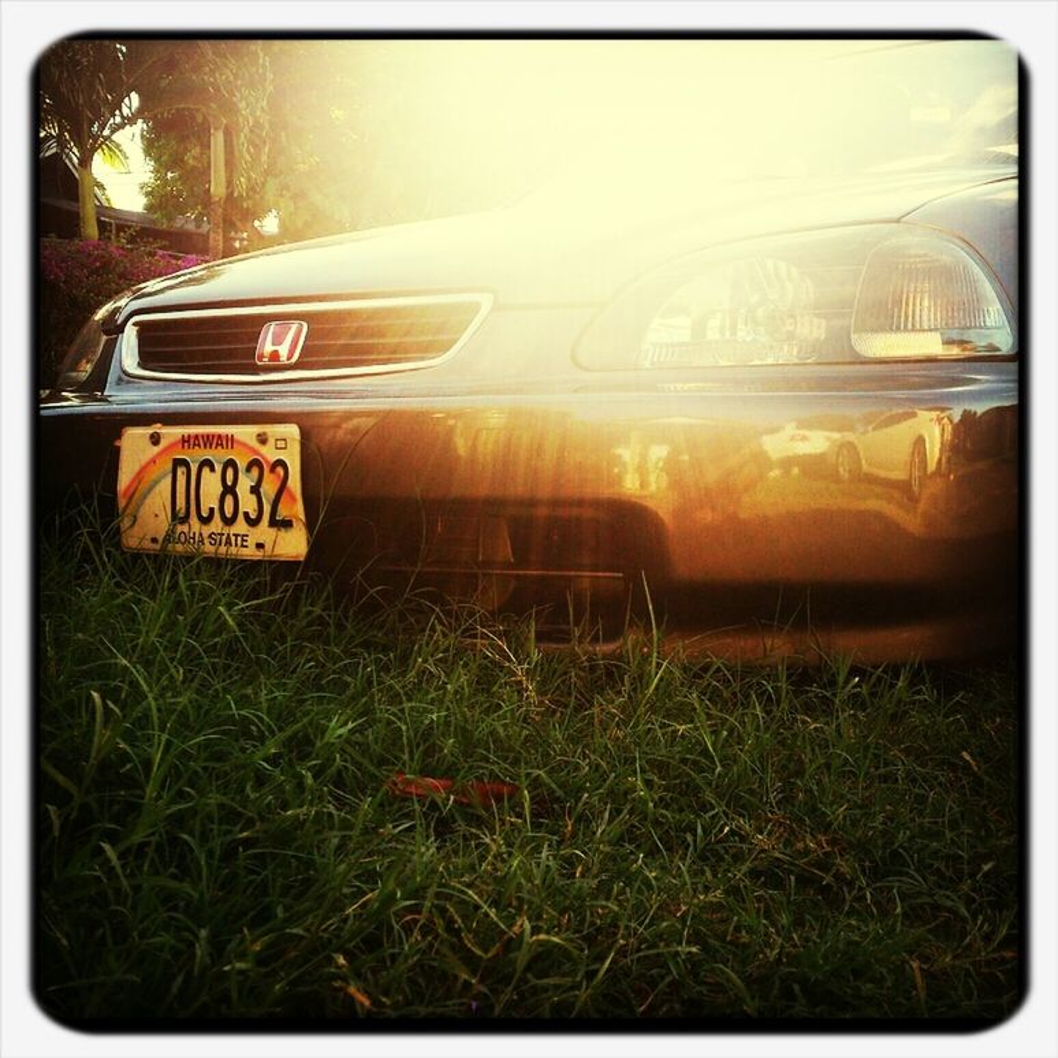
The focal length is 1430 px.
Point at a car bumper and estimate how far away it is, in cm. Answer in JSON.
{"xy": [640, 506], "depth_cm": 189.1}
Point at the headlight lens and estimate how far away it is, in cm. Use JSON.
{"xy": [807, 302], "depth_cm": 190.1}
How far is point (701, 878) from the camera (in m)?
1.77
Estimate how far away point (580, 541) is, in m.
1.91
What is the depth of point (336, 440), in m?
2.00
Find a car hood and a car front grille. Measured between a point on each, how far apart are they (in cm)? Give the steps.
Car hood: at (547, 242), depth: about 199.8 cm
Car front grille: at (321, 343), depth: about 205.7 cm
Gap in the image plane: about 35.1 cm
Depth gap = 205.7 - 199.8 = 5.9 cm
Total distance = sqrt(gap in the image plane^2 + depth gap^2) = sqrt(35.1^2 + 5.9^2) = 35.6 cm
